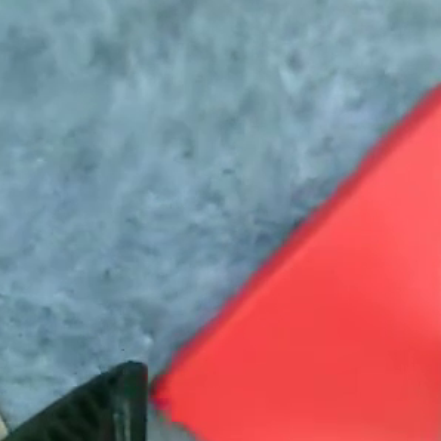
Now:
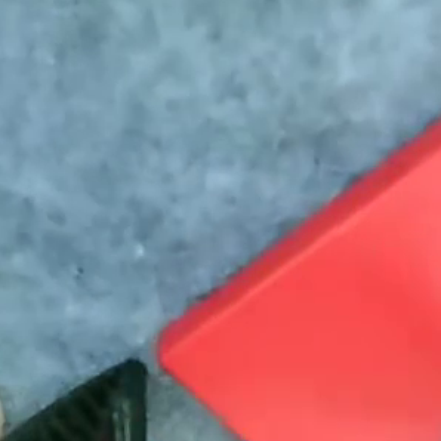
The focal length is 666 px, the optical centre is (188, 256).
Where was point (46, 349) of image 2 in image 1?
hidden
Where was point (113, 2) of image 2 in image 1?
[101, 137]
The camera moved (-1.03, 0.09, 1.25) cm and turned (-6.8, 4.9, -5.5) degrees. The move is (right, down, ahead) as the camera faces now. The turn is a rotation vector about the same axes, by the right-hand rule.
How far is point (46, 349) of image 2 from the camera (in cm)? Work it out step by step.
Match in image 1: hidden, so can't triangulate
Depth ≈ 11.6 cm
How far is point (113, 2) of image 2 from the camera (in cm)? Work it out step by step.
Match in image 1: (101, 137)
Lens distortion: small
Without the rotation = (101, 137) rotated by (6.8, -4.9, 5.5) degrees = (55, 40)
Disparity in x = 55 - 113 = -58 px
Pixels from centre = 55 - 188 = -133 px
Depth = (focal length * move right - pixels from centre * move ahead) / disparity = (666 * (-1.03) - (-133) * 1.25) / (-58) = (-685.98 - (-166.25)) / (-58) = -519.73 / (-58) = 9.0 cm
